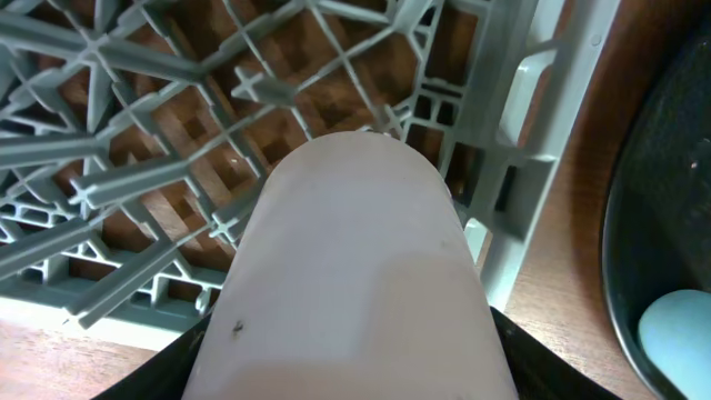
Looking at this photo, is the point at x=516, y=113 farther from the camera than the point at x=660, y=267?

No.

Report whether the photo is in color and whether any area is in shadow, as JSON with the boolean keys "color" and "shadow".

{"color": true, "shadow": true}

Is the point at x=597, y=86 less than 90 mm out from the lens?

No.

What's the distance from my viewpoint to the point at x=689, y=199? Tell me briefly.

It's about 229 mm away.

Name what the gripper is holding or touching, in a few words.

a pale pinkish cup-like object

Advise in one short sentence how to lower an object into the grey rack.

Lower it slowly and keep it clear of the upright prongs until it is in place.

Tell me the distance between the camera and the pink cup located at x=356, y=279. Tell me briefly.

66 mm from the camera.

